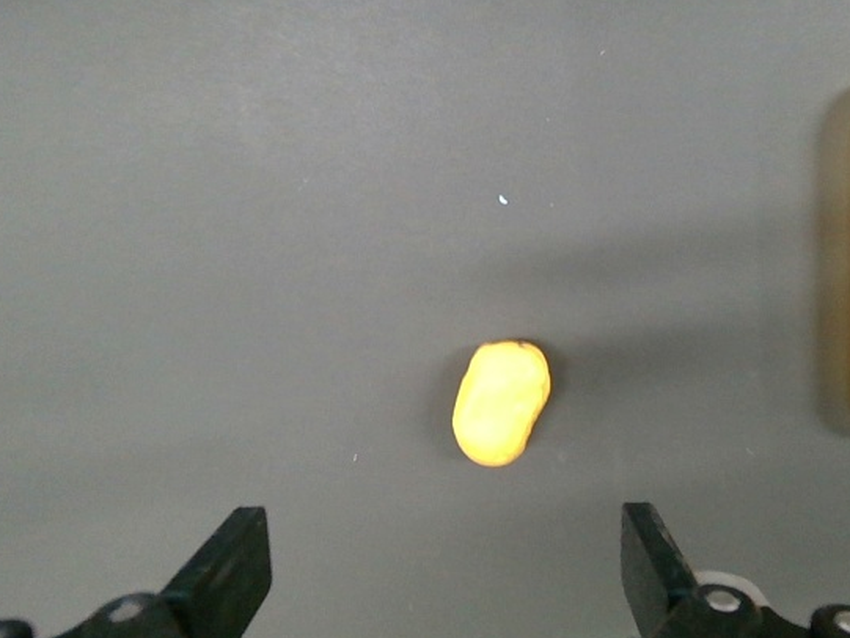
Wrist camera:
| the potato offset left or right | Right 0.022 m. |
| the potato distance to camera | 0.422 m. |
